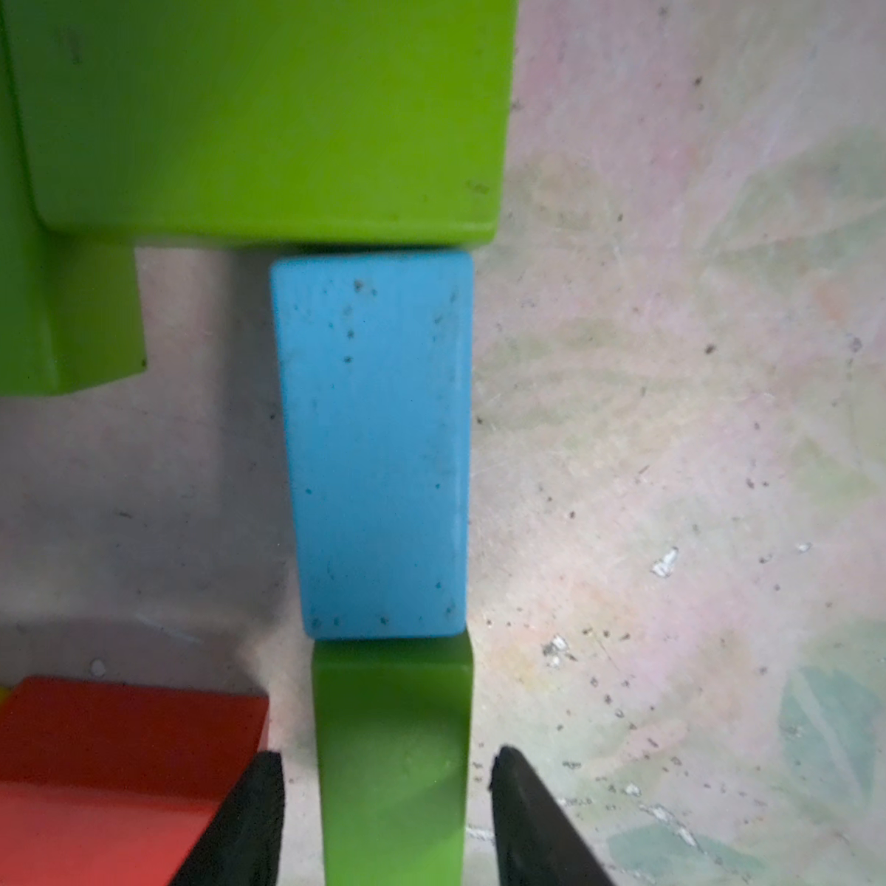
Of the green brick at x=391, y=758 and the light-blue brick at x=376, y=444, the fingertips are closer to the green brick.
